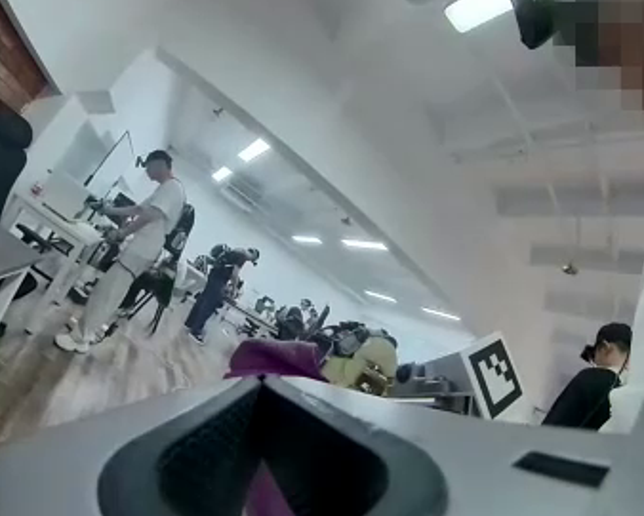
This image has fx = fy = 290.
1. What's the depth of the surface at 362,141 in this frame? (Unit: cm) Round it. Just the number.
251
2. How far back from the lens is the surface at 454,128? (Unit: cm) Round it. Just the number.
291
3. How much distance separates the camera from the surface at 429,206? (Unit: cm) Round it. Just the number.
309
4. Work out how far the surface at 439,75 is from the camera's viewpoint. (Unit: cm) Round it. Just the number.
237
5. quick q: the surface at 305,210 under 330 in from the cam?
yes
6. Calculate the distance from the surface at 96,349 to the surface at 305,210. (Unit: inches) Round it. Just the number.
163
